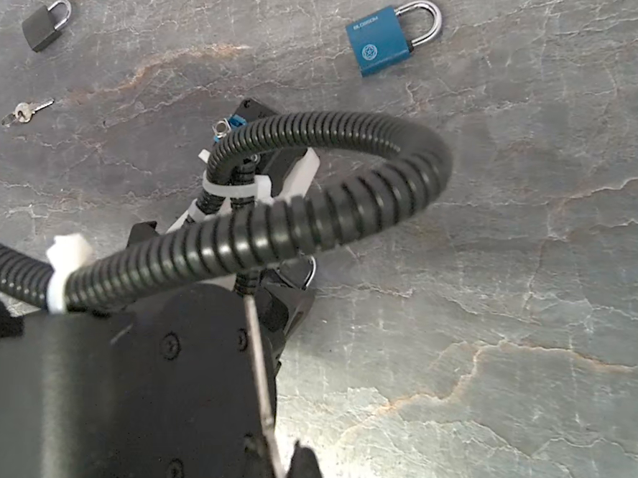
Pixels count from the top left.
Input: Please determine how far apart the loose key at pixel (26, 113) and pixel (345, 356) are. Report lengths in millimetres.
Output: About 345 mm
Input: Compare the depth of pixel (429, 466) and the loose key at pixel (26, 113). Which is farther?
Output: The loose key at pixel (26, 113)
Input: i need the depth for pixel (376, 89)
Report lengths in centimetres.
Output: About 33.9 cm
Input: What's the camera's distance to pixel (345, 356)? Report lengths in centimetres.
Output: About 32.3 cm
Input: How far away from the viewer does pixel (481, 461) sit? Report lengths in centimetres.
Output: About 30.0 cm
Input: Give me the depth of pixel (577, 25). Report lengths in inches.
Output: About 12.4 in
